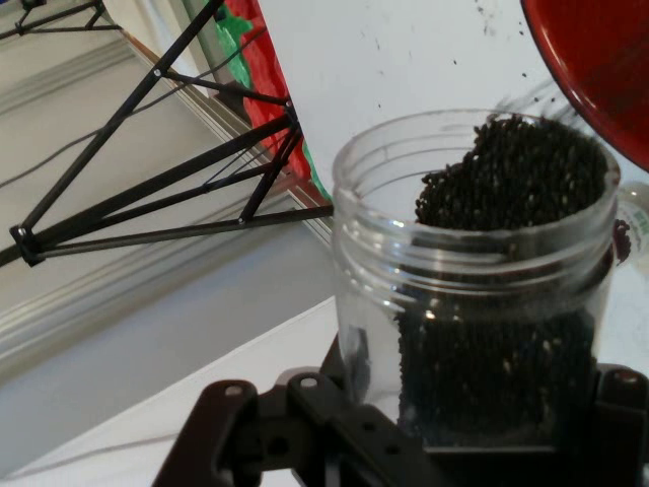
Q: What is the distance between the camera and the surface at <14, 208> (metres)? Answer in JSON.
A: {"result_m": 1.633}
Q: What is the distance between the camera and the surface at <242, 249> (metres)? Answer in JSON.
A: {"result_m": 1.156}
Q: What is the distance between the camera and the surface at <120, 177> (metres)? Answer in JSON.
A: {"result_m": 1.584}
Q: What is the distance between the camera and the red bowl located at <598, 71> (metres)? Answer in JSON.
A: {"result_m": 0.238}
